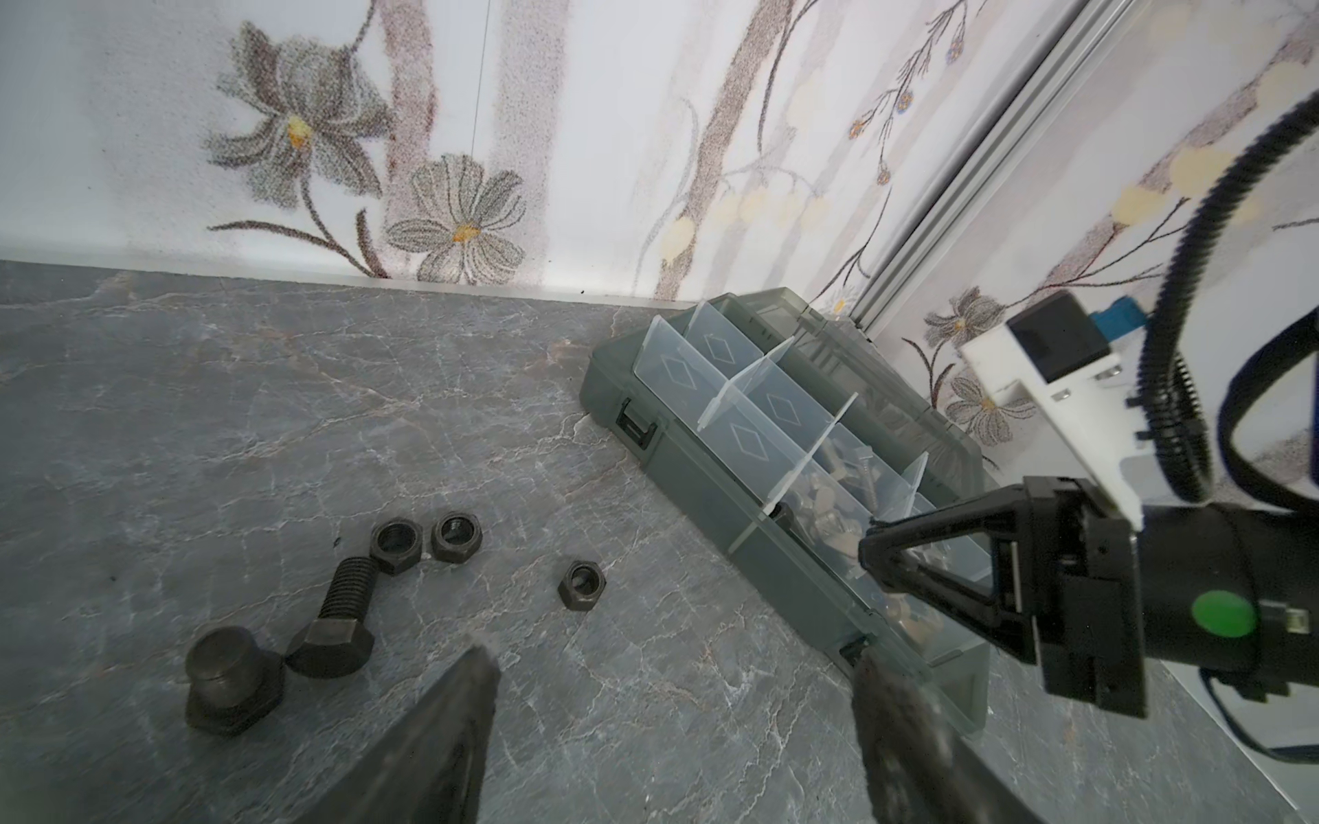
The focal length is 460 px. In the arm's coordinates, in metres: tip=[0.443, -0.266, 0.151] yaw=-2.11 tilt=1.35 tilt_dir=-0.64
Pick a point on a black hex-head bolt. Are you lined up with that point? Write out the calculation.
Black hex-head bolt: pixel (342, 613)
Spot straight below the gripper: (522, 817)
Gap right in the image ≈ -0.085 m
Gap up in the image ≈ 0.049 m
Image right, in the arm's axes = (cos(yaw), sin(yaw)) = (cos(-2.11), sin(-2.11)) = (-0.513, -0.858)
Image up, in the arm's axes = (-sin(yaw), cos(yaw)) = (0.858, -0.513)
Move = gap right · image right + gap up · image up = -0.085 · (-0.513, -0.858) + 0.049 · (0.858, -0.513) = (0.086, 0.048) m
Goal = tip + move = (0.443, -0.266) + (0.086, 0.048) = (0.529, -0.218) m
Distance to move = √(0.086² + 0.048²) = 0.098 m
Lined up (within 0.02 m)? 0.098 ≥ 0.02, so no
